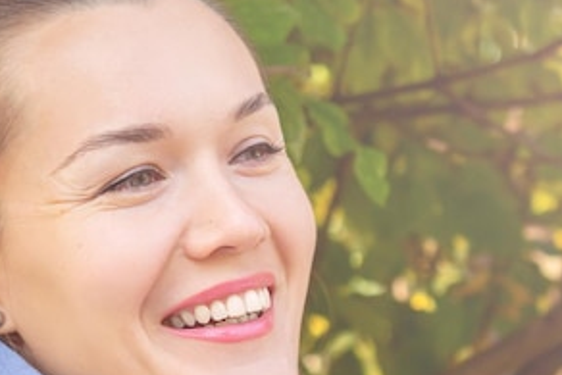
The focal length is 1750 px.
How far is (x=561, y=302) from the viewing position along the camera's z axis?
380 cm

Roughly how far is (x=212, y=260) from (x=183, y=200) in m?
0.07

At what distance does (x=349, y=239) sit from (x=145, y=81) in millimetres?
2136

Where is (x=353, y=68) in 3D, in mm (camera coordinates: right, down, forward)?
(136, -226, 3316)

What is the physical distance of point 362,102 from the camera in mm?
3395

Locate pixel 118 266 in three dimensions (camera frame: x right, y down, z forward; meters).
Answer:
(-0.16, 0.08, 1.77)

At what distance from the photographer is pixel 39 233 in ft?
6.01

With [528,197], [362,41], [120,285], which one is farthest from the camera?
[528,197]

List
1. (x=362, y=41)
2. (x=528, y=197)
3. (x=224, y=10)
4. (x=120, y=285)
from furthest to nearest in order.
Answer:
(x=528, y=197), (x=362, y=41), (x=224, y=10), (x=120, y=285)

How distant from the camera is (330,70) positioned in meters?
3.49

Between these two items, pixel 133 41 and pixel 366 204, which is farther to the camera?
pixel 366 204

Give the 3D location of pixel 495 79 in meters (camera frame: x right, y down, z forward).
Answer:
(0.45, -0.23, 3.68)

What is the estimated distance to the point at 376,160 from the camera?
265cm

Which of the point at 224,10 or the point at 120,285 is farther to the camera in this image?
the point at 224,10

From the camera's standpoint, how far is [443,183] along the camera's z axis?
3.64m

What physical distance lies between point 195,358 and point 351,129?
5.34ft

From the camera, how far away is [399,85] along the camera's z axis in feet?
11.6

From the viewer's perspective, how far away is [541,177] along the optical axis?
396 cm

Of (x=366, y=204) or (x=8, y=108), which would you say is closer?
(x=8, y=108)

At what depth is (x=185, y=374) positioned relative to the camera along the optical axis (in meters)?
1.81

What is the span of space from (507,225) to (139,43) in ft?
6.27

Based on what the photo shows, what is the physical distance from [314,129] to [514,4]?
46cm

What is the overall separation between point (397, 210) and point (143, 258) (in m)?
1.85
